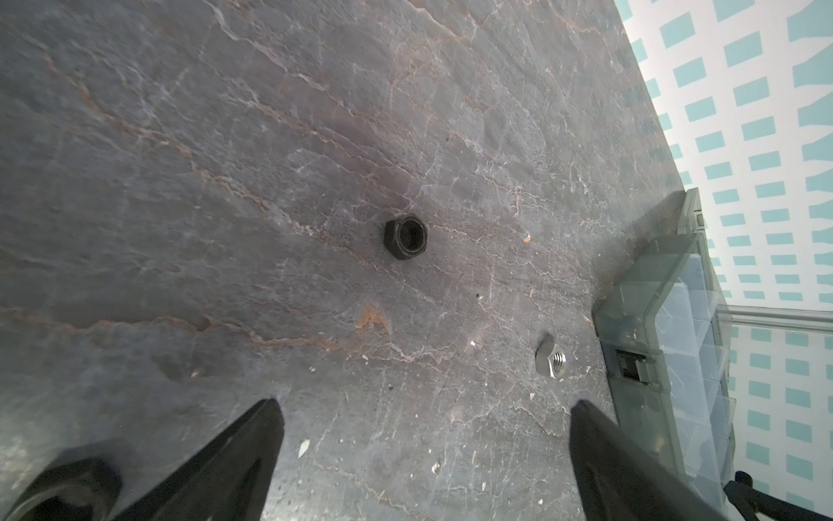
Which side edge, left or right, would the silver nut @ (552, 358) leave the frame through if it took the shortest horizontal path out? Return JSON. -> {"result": "right"}
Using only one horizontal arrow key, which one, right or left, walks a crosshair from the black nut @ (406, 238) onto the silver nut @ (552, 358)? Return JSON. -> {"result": "right"}
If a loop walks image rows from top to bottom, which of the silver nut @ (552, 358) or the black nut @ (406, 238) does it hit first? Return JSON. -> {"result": "the black nut"}
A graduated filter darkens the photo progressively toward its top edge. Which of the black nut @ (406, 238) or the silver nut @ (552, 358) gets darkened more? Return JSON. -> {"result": "the black nut"}
